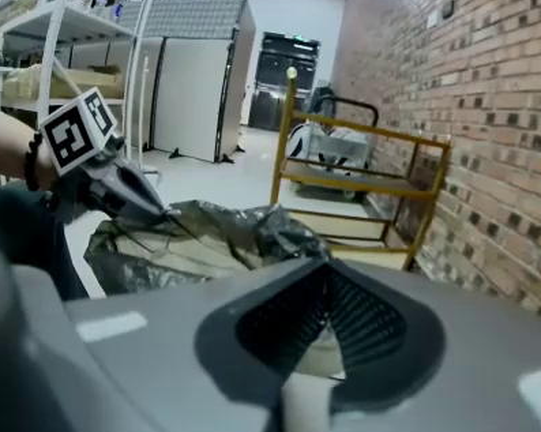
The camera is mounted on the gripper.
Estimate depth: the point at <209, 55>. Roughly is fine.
1.7 metres.

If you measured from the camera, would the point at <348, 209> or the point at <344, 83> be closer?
The point at <348, 209>.

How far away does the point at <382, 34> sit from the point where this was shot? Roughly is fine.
1.2 metres.

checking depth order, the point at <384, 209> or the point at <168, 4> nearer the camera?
The point at <384, 209>.

